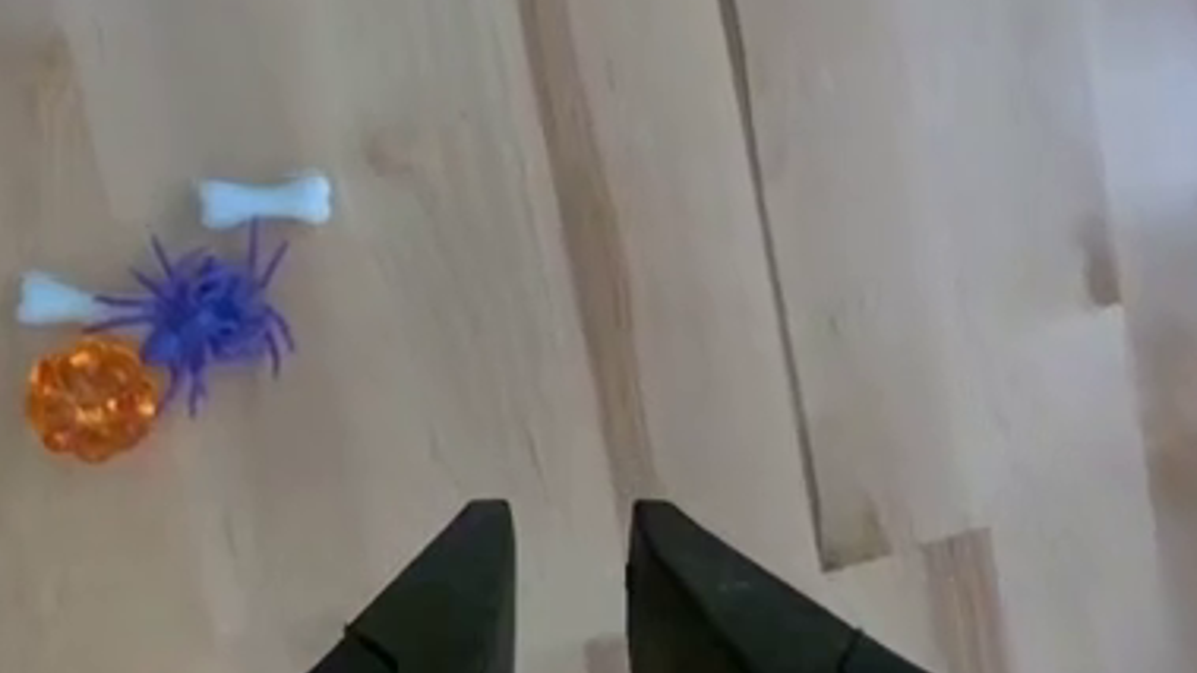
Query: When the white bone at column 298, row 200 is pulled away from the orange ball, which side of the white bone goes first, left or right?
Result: right
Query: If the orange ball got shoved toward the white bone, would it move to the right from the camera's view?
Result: yes
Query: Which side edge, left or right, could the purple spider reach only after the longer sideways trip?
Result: right
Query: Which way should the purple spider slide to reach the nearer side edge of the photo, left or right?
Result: left
